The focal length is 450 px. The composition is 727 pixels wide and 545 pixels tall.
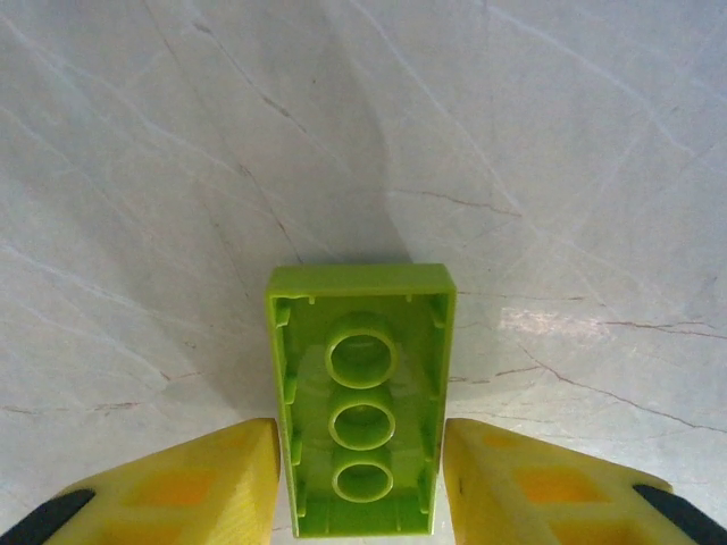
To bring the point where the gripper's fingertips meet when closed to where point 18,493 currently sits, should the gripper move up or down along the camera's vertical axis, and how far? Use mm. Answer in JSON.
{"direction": "down", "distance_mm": 20}

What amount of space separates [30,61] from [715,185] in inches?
4.63

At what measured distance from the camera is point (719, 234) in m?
0.084

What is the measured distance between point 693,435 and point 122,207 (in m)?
0.137

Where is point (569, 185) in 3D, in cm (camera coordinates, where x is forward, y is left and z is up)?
(7.9, -3.8, 1.6)

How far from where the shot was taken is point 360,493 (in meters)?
0.095

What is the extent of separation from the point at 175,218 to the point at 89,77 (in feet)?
0.084

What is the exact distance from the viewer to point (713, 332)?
0.094 meters

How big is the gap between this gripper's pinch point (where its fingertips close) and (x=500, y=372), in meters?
0.034

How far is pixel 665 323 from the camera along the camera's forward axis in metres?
0.093

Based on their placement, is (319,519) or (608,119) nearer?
(608,119)

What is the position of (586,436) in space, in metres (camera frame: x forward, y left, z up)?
(0.107, -0.055, -0.039)

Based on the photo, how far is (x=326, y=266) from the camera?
0.266ft

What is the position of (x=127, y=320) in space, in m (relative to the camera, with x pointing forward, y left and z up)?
(0.090, 0.047, -0.009)

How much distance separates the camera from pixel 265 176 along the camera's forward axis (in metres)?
0.078

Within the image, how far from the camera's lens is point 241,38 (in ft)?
0.224

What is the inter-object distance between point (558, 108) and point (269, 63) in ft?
0.156

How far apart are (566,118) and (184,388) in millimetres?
92

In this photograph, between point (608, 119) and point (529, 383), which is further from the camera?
point (529, 383)

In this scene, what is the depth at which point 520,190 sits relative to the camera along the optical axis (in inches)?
3.13

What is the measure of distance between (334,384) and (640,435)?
77mm

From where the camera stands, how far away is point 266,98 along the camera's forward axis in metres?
0.072

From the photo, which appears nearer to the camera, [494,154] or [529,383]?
[494,154]

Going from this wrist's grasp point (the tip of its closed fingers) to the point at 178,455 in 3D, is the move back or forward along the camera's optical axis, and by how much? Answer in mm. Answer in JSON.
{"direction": "back", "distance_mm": 20}

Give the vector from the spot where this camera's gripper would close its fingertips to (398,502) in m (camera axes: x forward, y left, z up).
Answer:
(0.007, -0.008, -0.016)
